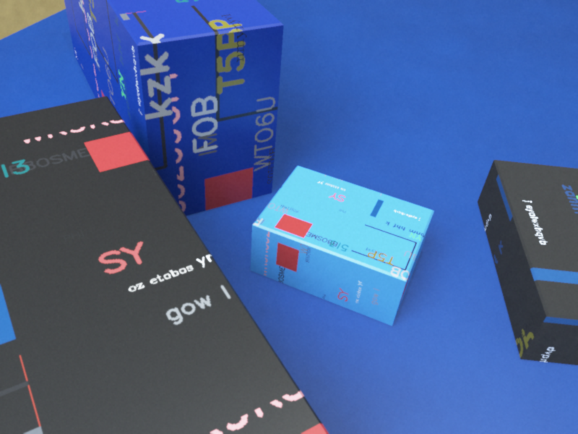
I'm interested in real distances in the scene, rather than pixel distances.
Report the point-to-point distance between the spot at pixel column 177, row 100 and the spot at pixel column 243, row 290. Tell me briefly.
Approximately 8.2 centimetres.
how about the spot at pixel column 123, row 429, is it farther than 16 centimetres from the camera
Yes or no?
No
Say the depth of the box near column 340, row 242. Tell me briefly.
About 22.3 centimetres from the camera.
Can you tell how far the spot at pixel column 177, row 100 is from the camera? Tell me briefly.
Depth: 22.7 centimetres.
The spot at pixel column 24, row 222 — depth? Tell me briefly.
17.3 centimetres, roughly.
